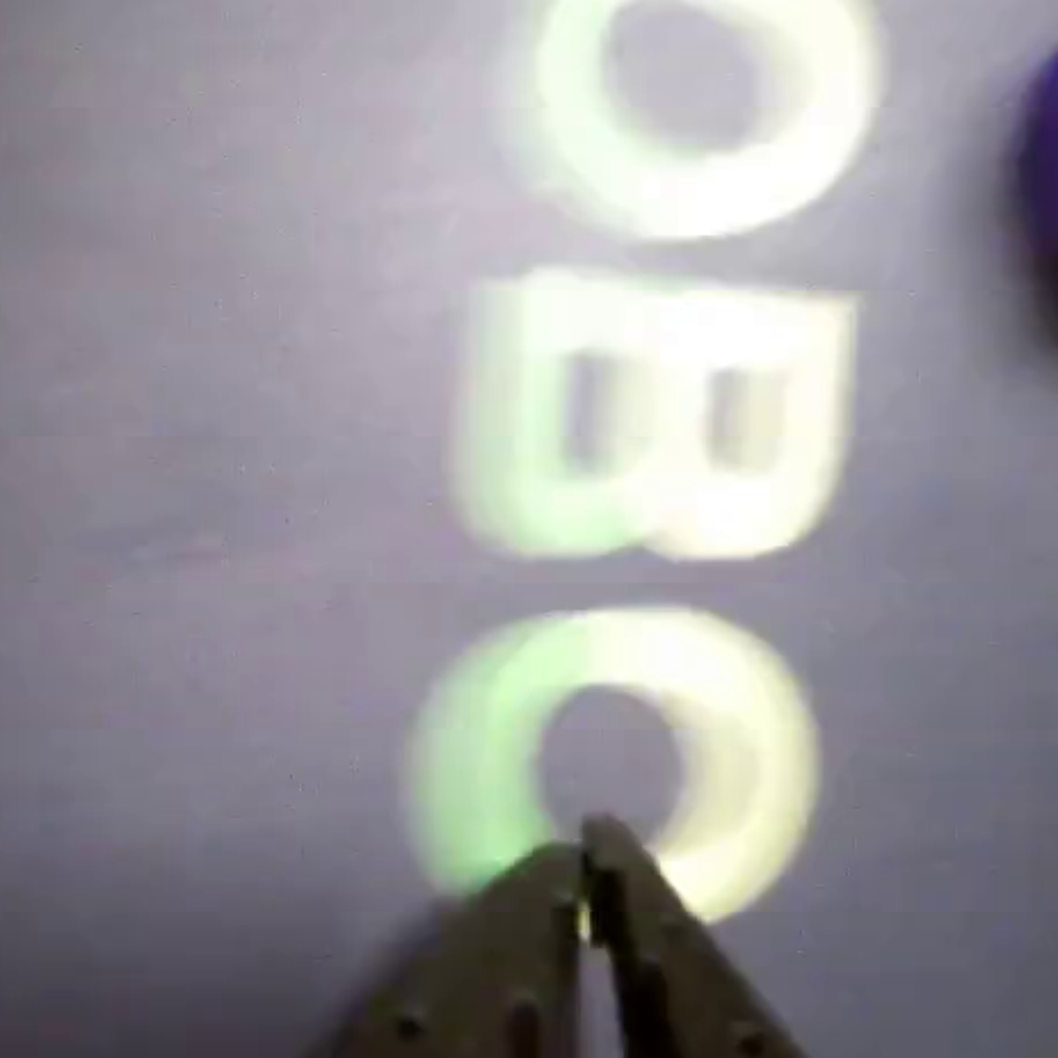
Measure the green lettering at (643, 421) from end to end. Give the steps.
True size ≈ 5.8 cm
Opposite edges: (457, 404), (844, 440)
Apparent size = √((844 - 457)² + (440 - 404)²) = 389 px
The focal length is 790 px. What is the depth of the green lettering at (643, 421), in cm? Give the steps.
Depth = focal length · true size / apparent size = 790 · 5.8 / 389 = 11.8 cm
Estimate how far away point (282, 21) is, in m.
0.107
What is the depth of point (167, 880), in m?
0.103
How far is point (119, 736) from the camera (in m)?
0.103
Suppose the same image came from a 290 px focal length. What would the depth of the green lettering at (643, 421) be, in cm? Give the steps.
Depth = focal length · true size / apparent size = 290 · 5.8 / 389 = 4.3 cm
